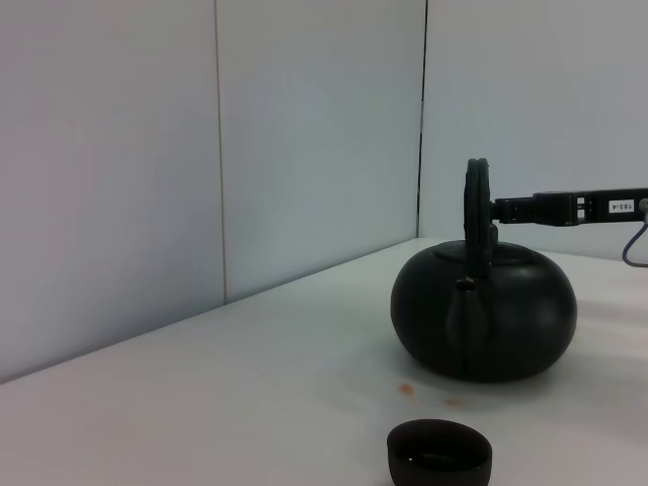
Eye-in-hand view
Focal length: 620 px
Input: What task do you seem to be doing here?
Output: Pouring tea into a cup
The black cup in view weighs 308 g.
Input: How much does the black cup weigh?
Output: The black cup weighs 308 g.
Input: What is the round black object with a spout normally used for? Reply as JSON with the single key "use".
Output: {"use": "brewing and pouring tea"}
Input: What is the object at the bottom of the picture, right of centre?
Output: It is a small black cup.
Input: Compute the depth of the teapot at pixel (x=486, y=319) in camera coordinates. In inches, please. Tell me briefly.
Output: 15.9 in.
